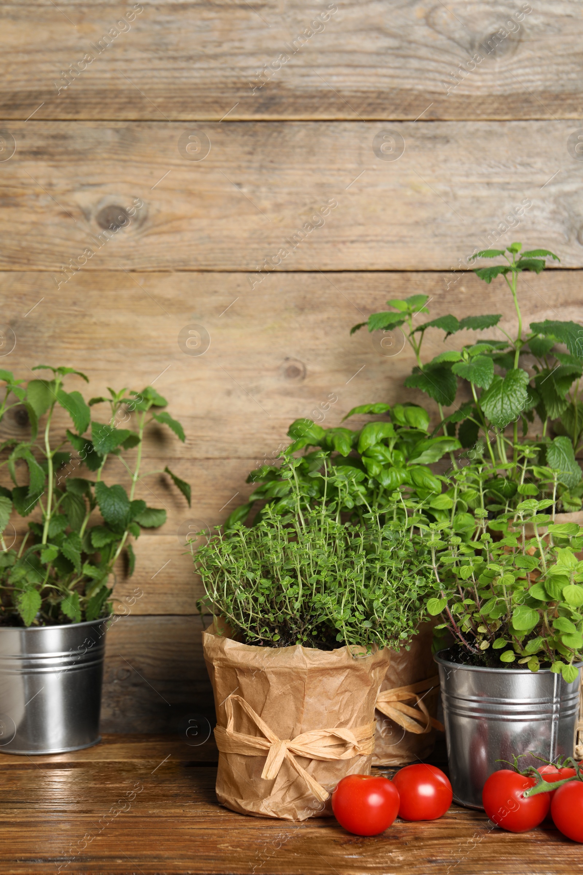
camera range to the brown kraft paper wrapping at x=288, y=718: 0.711 metres.
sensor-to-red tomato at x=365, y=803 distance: 0.682 metres.
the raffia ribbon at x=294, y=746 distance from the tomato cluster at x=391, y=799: 0.076 metres.
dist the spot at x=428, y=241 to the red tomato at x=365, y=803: 0.527 metres.
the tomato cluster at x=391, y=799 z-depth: 0.692 metres.
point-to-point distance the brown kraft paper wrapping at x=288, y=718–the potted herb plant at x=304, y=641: 0.057 metres.
